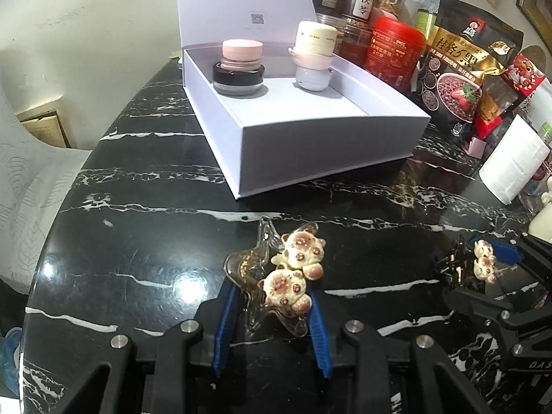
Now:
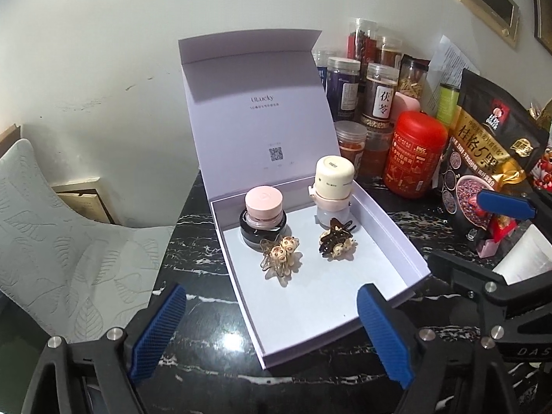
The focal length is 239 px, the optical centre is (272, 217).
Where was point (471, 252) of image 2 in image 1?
[457, 148]
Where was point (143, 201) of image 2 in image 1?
[103, 118]
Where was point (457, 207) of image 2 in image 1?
[439, 102]
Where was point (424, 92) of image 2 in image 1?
[403, 13]
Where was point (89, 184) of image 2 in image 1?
[50, 105]
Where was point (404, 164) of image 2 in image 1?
[383, 57]
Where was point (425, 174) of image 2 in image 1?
[404, 69]
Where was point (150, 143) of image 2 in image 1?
[120, 49]
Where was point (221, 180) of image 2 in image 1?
[199, 32]
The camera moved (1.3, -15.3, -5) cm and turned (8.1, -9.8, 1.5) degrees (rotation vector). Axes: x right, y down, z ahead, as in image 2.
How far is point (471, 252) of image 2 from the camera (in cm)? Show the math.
Same point in image 1: (457, 148)
Lens distortion: too large to triangulate
Estimated depth: about 31.6 cm
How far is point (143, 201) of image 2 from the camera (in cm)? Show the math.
Same point in image 1: (103, 118)
Lens distortion: too large to triangulate
Estimated depth: about 71.7 cm
